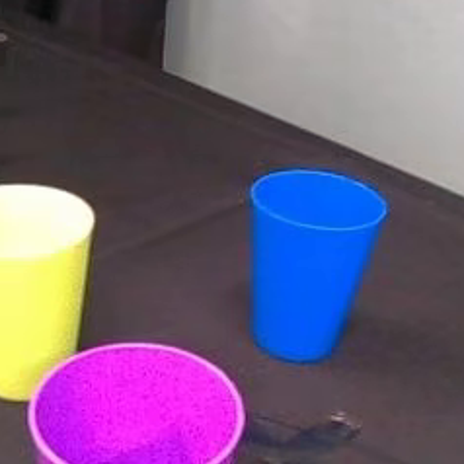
How much jaw opening does the blue cup @ [314, 264] require?
A. 5.4 cm B. 2.9 cm C. 10.0 cm
A

From the image, estimate how long the blue cup @ [314, 264] really is.
A. 5.8 cm B. 9.6 cm
B

How far away from the viewer does the blue cup @ [314, 264] sit?
A. 34.9 cm B. 19.5 cm
A

How much distance lies between the blue cup @ [314, 264] and the yellow-green cup @ [18, 293], point to point?
A. 27.8 cm B. 13.1 cm
B

